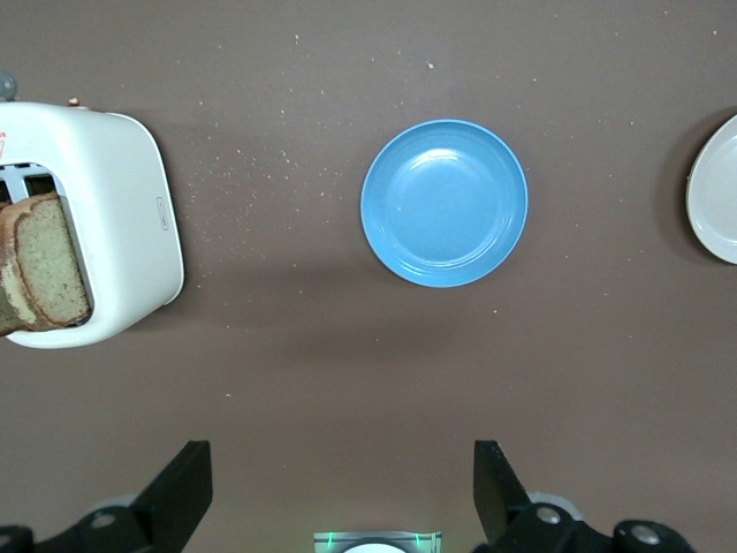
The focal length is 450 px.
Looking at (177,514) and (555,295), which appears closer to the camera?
(177,514)

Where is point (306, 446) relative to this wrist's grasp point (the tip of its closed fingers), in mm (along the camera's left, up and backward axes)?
(84, -174, -473)

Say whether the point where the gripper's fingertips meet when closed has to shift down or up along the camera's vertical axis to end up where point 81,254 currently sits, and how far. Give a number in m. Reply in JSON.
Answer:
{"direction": "up", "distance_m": 0.087}

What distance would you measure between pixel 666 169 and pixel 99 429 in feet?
2.716

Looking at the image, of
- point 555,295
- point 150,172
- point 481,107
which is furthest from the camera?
point 555,295

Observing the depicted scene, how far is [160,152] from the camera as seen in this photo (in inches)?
20.89

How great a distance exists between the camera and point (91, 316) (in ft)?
1.356

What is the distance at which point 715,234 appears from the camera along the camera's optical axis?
55.1 centimetres

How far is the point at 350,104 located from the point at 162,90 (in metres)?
0.218

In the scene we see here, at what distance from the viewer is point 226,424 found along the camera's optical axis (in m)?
0.627

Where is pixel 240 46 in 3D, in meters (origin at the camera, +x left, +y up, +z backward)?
(0.150, 0.266, -0.503)

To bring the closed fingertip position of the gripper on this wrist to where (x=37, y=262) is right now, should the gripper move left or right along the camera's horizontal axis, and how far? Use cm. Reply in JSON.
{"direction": "left", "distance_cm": 25.8}

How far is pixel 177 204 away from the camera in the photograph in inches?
21.54

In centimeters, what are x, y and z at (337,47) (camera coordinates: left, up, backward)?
(3.9, 26.5, -50.4)

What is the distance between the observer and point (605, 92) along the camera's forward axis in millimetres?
518

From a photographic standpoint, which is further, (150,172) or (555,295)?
(555,295)

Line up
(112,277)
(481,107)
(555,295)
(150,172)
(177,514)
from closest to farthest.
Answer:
(177,514) < (112,277) < (150,172) < (481,107) < (555,295)

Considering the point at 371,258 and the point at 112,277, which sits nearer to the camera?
the point at 112,277

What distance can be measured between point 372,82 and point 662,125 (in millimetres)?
350

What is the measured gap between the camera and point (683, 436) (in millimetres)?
639

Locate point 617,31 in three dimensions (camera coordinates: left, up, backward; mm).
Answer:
(-279, 284, -502)

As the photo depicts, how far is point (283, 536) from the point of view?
0.678 m

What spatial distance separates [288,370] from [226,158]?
28.5 centimetres

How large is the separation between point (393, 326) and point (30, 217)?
1.310 feet

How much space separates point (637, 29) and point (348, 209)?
388 mm

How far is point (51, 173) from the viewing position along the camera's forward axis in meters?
0.382

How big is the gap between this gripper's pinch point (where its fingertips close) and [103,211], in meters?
0.353
